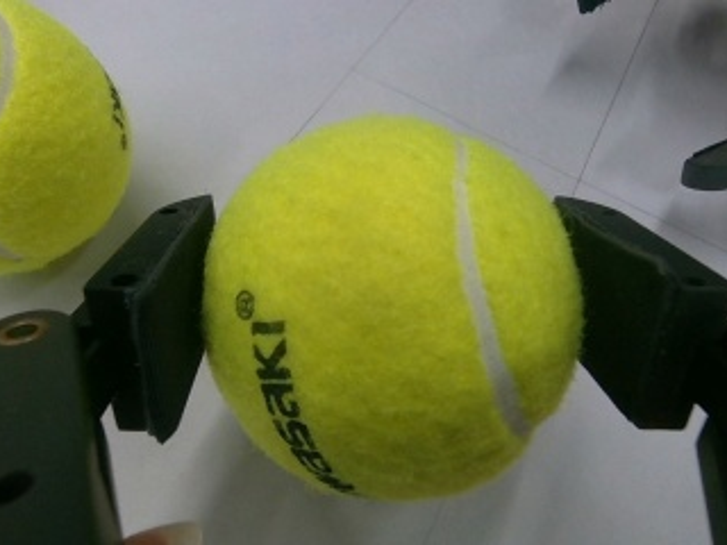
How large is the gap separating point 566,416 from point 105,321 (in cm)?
11.8

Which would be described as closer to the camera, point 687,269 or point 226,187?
point 687,269

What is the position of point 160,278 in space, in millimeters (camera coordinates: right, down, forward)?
(-31, 1, 75)

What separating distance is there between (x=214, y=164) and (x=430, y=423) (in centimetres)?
12.5

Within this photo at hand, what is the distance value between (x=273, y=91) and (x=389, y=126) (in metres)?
0.115

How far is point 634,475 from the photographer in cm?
13.1

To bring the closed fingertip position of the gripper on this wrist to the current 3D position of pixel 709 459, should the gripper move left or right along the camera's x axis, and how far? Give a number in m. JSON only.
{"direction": "right", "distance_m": 0.049}

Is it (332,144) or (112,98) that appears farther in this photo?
(112,98)

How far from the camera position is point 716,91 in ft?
0.685

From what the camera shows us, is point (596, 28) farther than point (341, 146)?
Yes

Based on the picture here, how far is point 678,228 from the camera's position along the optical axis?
0.565ft

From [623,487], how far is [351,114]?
14.2cm

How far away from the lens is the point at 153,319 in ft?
0.237

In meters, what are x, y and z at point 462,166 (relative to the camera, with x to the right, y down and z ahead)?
(0.014, -0.015, 0.069)

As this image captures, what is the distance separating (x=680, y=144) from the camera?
0.628 ft

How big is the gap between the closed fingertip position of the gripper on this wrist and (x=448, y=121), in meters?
0.094

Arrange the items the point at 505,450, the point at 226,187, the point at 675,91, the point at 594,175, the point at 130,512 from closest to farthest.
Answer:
the point at 505,450 < the point at 130,512 < the point at 226,187 < the point at 594,175 < the point at 675,91

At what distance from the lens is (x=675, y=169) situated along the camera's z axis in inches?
7.28

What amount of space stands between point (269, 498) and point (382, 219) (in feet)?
0.283

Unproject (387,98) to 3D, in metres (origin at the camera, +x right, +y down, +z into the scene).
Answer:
(0.009, -0.064, 0.182)

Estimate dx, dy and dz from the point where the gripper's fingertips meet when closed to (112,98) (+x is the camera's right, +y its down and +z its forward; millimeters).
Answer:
(-61, -36, 6)

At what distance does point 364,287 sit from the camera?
2.40 inches

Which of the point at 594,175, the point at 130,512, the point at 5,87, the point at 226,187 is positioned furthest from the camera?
the point at 594,175

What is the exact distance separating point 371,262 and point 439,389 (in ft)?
0.059

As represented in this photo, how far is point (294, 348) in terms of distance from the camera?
0.208 ft

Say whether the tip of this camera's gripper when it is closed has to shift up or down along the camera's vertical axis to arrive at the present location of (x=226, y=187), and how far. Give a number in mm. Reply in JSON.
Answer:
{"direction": "up", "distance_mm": 23}

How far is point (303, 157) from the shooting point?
7.2 centimetres
